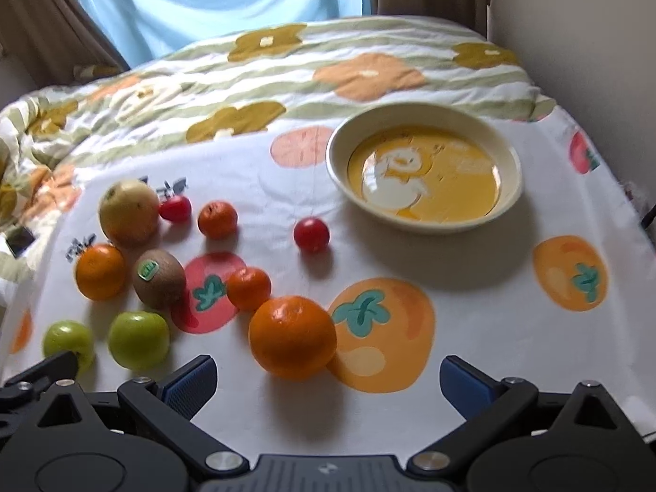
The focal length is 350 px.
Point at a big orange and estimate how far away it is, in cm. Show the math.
Location: (292, 337)
Edge pixels: (249, 346), (335, 329)
Apparent size = sqrt((335 - 249)^2 + (346 - 329)^2) = 88 px
Real size: about 6.0 cm
Depth = focal length * real size / apparent size = 350 * 6.0 / 88 = 23.9 cm
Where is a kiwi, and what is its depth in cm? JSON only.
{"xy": [160, 278], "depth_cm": 28.1}
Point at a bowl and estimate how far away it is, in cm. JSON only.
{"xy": [424, 167], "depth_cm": 35.5}
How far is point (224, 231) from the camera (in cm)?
33.0
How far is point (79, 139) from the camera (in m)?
0.89
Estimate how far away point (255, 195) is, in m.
0.37
